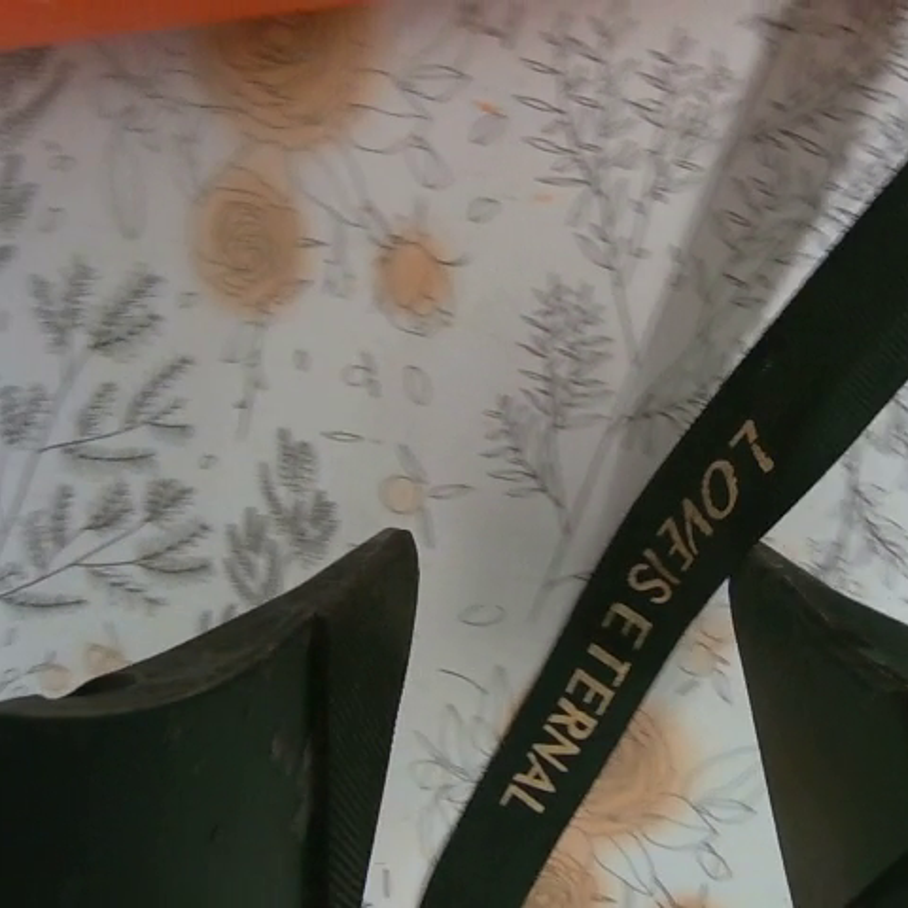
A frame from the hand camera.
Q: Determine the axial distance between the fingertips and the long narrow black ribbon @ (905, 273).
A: Around 0.018 m forward.
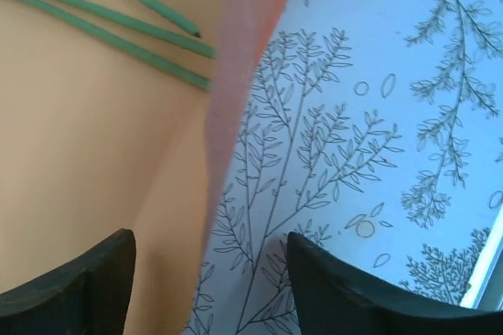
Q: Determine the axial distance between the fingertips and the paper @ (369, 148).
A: Around 0.034 m forward.
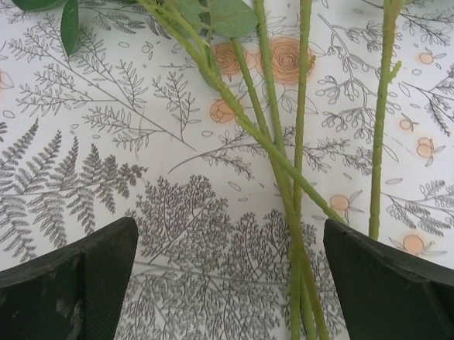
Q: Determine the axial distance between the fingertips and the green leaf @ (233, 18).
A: Around 0.148 m forward.
